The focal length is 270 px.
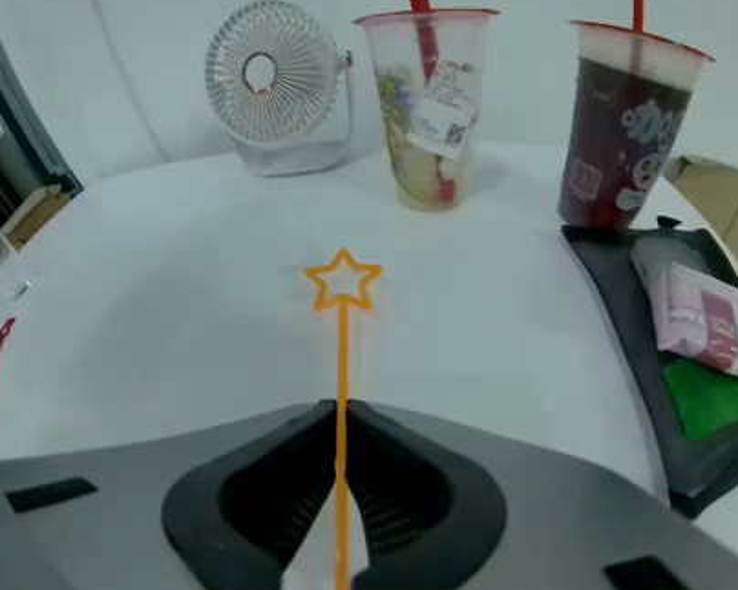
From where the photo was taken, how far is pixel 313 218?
0.232m

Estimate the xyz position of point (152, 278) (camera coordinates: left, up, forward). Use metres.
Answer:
(0.201, 0.012, 0.211)

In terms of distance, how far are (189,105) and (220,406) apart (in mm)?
552

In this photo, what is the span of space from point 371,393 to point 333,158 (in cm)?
24.1

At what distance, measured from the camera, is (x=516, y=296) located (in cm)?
15.9

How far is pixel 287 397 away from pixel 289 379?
0.034 feet

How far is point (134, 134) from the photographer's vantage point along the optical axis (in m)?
0.425

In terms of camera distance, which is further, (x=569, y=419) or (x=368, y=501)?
(x=569, y=419)

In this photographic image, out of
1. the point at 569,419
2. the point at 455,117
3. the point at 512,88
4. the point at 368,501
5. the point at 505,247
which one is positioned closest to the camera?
the point at 368,501

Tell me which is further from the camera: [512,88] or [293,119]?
[512,88]

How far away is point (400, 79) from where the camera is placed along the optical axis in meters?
0.136

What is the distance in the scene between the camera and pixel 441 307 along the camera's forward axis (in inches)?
6.37

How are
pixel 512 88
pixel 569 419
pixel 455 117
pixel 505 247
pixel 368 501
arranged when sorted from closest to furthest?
pixel 368 501
pixel 569 419
pixel 455 117
pixel 505 247
pixel 512 88

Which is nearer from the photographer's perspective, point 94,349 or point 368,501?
point 368,501

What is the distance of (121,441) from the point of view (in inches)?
4.80

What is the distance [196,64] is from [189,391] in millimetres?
524

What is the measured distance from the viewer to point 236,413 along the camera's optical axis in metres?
0.134

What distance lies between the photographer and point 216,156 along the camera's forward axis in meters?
0.391

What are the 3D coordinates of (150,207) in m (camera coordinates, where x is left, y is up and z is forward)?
(0.309, 0.120, 0.307)

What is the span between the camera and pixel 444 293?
0.168 meters

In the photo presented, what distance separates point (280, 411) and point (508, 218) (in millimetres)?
208

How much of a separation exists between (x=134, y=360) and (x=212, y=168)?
318 mm

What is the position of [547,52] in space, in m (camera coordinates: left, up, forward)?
(-0.269, 0.339, 0.275)
